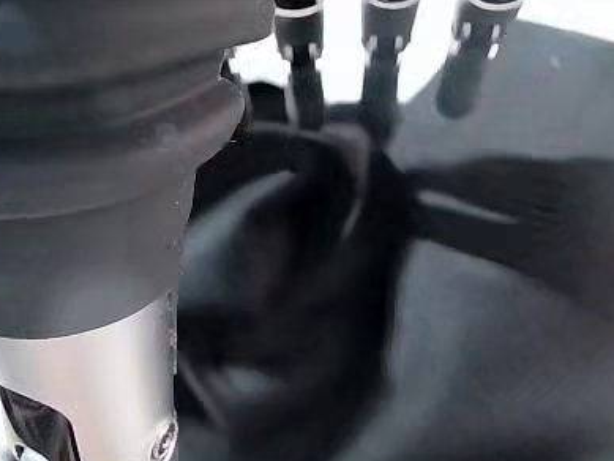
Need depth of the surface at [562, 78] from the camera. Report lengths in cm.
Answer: approx. 20.3 centimetres
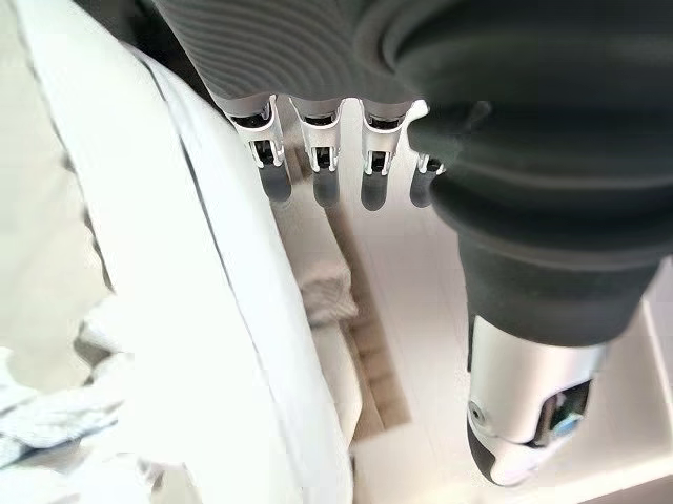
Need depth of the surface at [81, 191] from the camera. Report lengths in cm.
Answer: approx. 50.2 centimetres
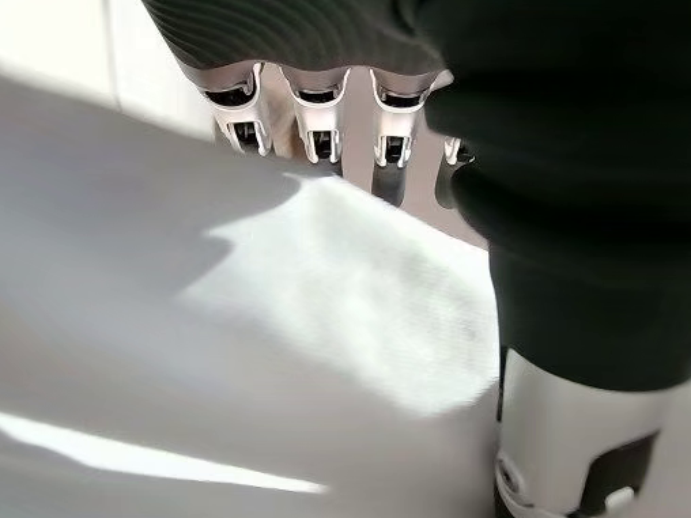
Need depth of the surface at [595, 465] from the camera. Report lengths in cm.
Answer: approx. 6.5 centimetres
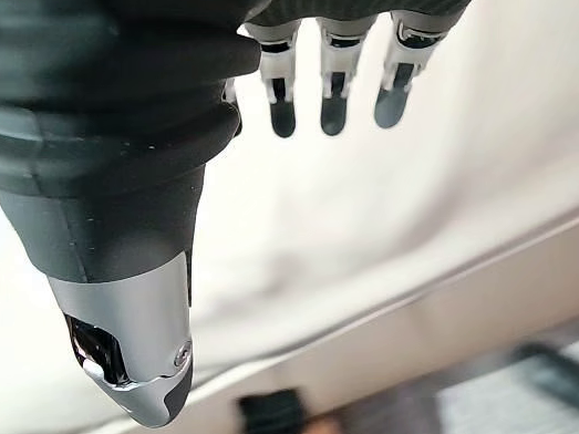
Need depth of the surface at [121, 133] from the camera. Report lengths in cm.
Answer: approx. 5.0 centimetres
